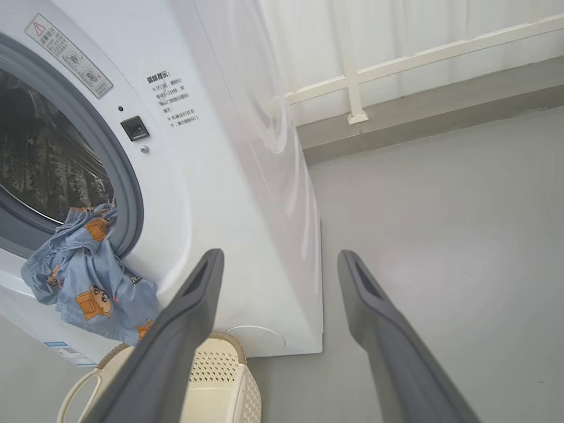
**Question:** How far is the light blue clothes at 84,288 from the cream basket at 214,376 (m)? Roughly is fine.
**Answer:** approx 0.29 metres

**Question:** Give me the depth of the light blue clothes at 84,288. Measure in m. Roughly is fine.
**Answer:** Roughly 0.39 metres.

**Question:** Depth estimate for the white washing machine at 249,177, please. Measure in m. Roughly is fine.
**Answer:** The white washing machine at 249,177 sits about 0.32 metres away.

